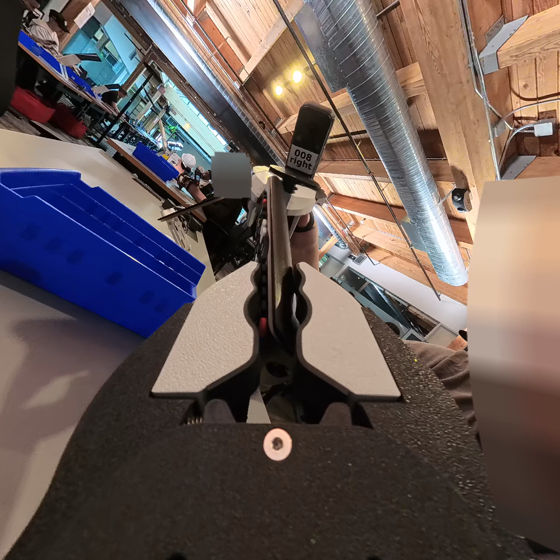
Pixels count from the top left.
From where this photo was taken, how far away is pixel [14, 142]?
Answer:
0.63 m
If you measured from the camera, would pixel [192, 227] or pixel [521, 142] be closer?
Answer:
pixel [192, 227]
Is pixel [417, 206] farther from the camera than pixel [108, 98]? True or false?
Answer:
false
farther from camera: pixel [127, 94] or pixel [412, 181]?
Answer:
pixel [127, 94]
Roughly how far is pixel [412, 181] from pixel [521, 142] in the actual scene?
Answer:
1.00 m
